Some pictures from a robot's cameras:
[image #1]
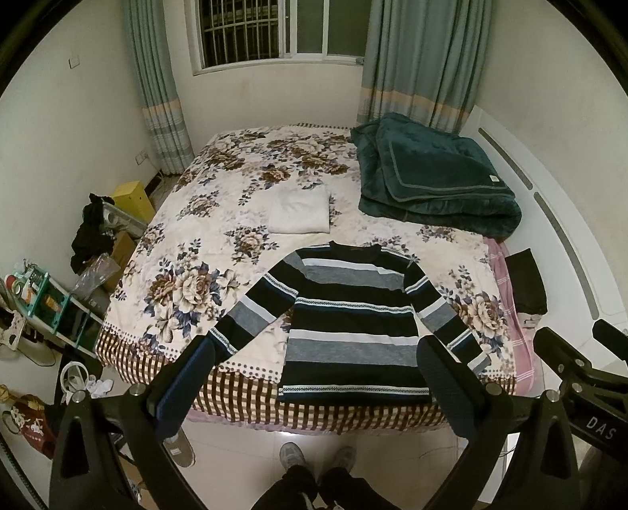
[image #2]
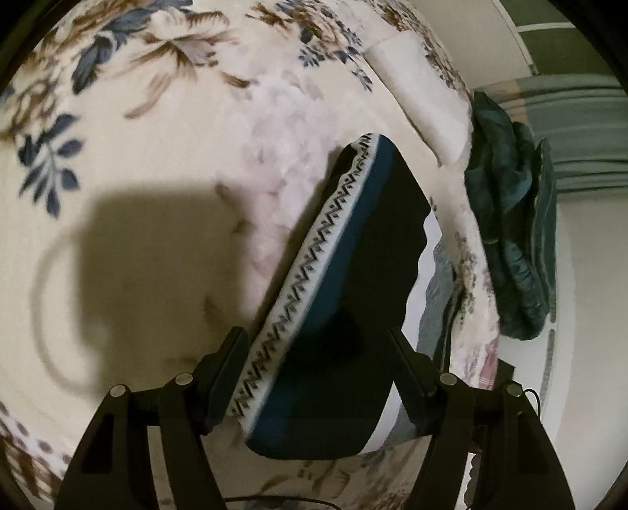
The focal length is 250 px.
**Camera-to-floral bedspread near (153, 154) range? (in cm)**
about 11.7 cm

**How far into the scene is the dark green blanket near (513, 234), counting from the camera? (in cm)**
about 52.2 cm

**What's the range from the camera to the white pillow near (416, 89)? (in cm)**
about 31.4 cm

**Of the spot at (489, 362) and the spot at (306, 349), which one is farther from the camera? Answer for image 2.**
the spot at (489, 362)

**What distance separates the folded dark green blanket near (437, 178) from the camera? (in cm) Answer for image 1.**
about 91.1 cm

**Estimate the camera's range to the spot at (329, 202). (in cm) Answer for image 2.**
about 16.9 cm

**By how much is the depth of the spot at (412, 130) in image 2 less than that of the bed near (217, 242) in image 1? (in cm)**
63.6 cm

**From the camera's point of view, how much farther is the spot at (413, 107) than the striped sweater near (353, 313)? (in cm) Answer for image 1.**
about 74.3 cm

